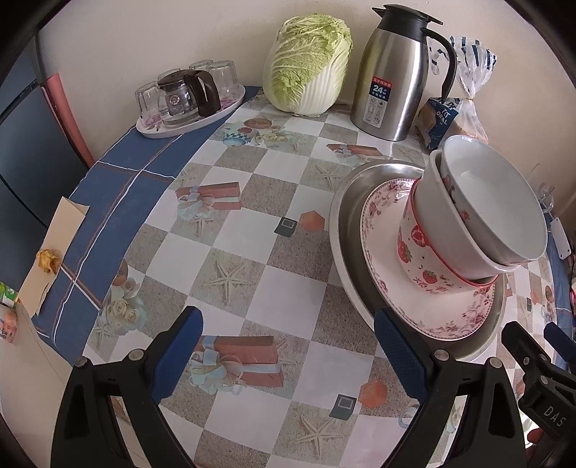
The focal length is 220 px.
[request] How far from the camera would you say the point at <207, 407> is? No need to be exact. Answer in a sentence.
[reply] The estimated depth of the point at <207, 407> from the camera is 16 cm.
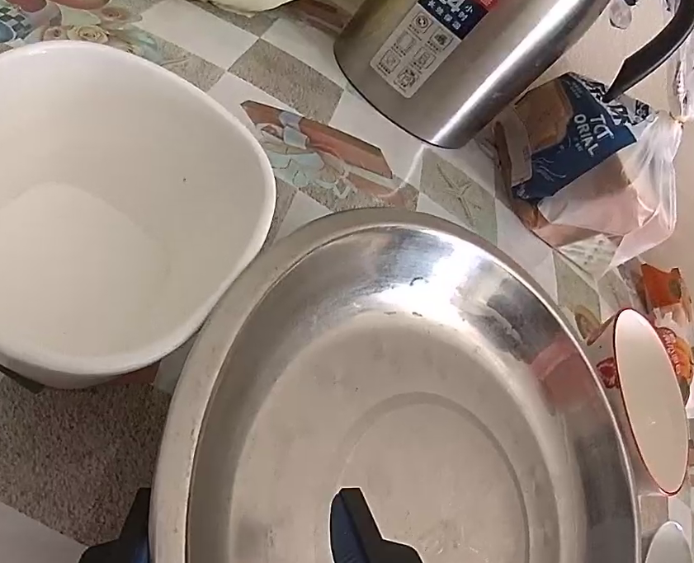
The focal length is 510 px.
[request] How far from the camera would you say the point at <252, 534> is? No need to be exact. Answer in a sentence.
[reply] The estimated depth of the point at <252, 534> from the camera is 13 cm.
